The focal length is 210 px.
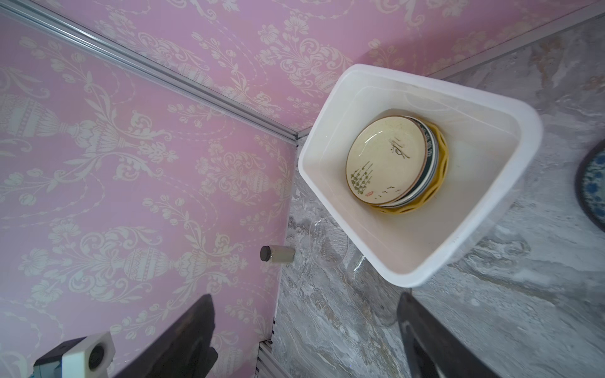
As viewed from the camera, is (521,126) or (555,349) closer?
(521,126)

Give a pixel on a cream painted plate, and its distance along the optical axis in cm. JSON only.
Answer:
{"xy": [386, 157], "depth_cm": 45.5}

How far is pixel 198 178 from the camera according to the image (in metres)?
0.661

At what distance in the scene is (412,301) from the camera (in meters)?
0.086

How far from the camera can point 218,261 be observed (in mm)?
680

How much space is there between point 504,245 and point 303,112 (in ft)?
1.957

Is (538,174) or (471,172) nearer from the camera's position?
(538,174)

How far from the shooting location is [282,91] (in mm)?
631

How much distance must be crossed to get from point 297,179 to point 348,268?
35.2 centimetres

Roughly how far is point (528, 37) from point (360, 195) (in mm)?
376

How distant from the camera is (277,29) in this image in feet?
1.429

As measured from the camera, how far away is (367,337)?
1.494 feet

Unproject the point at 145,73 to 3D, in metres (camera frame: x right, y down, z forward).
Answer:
(-0.433, -0.283, 0.578)

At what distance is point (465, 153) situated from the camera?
38.5 cm

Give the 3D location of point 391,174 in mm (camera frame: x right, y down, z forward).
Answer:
(179, -20, 437)

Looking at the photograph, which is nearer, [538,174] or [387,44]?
[538,174]

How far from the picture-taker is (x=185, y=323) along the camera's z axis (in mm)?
74

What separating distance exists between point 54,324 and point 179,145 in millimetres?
461
